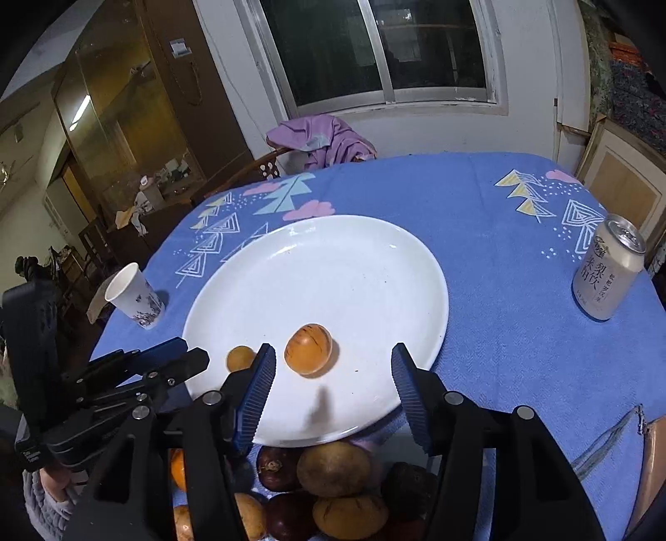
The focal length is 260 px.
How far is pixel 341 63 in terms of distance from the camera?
957 millimetres

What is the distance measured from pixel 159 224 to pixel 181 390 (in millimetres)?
1194

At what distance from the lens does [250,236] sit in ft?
1.31

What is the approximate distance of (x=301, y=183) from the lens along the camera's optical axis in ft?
1.53

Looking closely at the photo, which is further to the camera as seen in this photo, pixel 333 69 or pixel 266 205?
pixel 333 69

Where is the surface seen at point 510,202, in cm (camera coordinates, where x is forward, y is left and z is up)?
(29.2, -25.2, 11.8)

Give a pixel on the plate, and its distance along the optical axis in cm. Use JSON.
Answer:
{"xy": [354, 266], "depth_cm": 27.8}

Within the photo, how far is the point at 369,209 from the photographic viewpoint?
355mm

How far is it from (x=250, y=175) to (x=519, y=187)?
113.5cm

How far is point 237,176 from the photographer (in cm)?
96.6

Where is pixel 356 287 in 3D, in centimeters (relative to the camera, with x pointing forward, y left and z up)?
(25.8, -2.2, -0.3)

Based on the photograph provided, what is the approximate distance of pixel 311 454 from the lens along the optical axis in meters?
0.13

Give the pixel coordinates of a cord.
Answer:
(611, 442)

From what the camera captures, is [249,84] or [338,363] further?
[249,84]

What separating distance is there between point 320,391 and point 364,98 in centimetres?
139.0

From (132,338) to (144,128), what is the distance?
1355 millimetres

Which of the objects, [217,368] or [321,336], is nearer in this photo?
[321,336]

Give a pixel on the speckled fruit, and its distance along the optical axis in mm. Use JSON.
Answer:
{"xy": [309, 350], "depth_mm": 184}

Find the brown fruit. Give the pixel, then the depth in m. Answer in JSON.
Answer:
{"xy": [240, 358], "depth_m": 0.202}

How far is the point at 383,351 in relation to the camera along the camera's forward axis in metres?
0.20

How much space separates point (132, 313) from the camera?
281 millimetres

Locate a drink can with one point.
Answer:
(608, 271)
